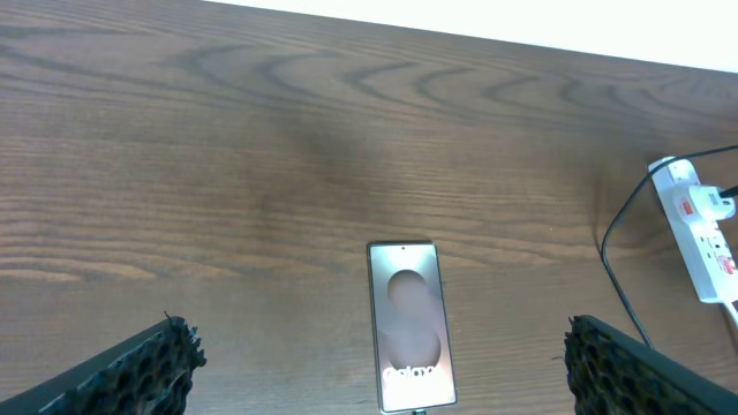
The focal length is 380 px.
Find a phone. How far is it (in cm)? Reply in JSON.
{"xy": [416, 385], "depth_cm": 35.9}
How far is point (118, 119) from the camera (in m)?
0.39
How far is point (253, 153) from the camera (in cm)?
41.0
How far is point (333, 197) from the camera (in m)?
0.41
